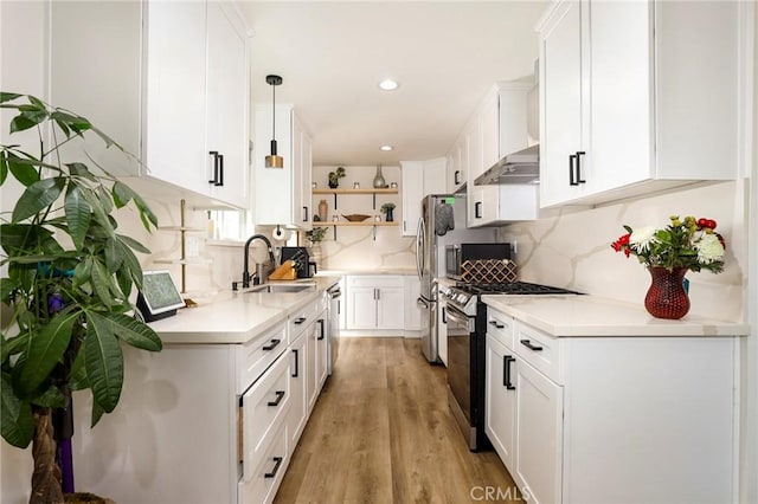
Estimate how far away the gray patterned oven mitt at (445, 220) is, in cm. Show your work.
Opposite edges: (442, 200), (442, 236)
Physical size ~ 36.8 cm
Size in the image = 236 - 200 = 36 px
Focal length ~ 380 px
Distance from the camera = focal length * physical size / size in the image = 380 * 36.8 / 36 = 388.4 cm
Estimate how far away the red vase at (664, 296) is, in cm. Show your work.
Opposite edges: (665, 267), (665, 319)
Physical size ~ 19.5 cm
Size in the image = 319 - 267 = 52 px
Distance from the camera = focal length * physical size / size in the image = 380 * 19.5 / 52 = 142.5 cm
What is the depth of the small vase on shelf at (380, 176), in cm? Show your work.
Opposite edges: (377, 165), (384, 188)
Physical size ~ 35.1 cm
Size in the image = sqrt((384 - 377)**2 + (188 - 165)**2) = 24 px
Distance from the camera = focal length * physical size / size in the image = 380 * 35.1 / 24 = 555.8 cm
